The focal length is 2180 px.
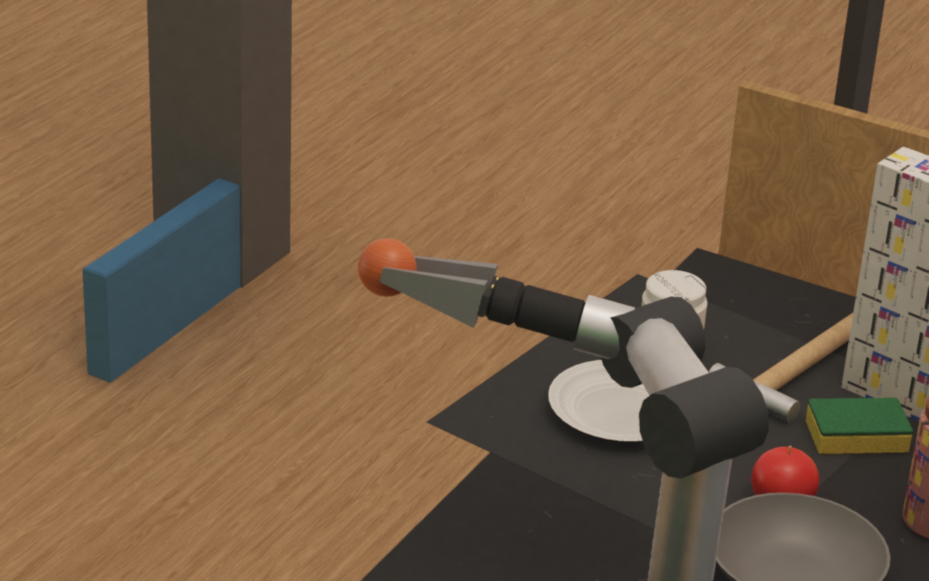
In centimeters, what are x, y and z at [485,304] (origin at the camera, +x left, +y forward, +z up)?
(-2.0, 207.2, -1.3)

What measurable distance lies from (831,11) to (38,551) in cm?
285.5

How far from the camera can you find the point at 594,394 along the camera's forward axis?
247.2 cm

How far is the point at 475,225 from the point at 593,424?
2.144 metres

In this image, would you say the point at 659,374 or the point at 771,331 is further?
the point at 771,331

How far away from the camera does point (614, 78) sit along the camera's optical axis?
5187 mm

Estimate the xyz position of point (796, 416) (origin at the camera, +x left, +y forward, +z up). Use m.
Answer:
(-0.373, 2.454, -0.142)

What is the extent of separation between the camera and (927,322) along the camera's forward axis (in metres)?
2.404

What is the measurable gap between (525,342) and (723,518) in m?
1.943

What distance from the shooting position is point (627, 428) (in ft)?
7.928

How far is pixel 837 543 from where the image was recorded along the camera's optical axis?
7.342 feet

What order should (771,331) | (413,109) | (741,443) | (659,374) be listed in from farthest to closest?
(413,109) → (771,331) → (659,374) → (741,443)

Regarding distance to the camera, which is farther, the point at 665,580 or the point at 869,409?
the point at 869,409

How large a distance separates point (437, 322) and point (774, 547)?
2007 millimetres

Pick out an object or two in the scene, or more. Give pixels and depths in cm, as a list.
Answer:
- sponge (858,425): 239.6 cm

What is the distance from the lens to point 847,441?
239.1 centimetres

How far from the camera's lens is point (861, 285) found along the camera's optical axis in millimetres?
2443

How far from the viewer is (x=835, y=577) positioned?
7.238ft
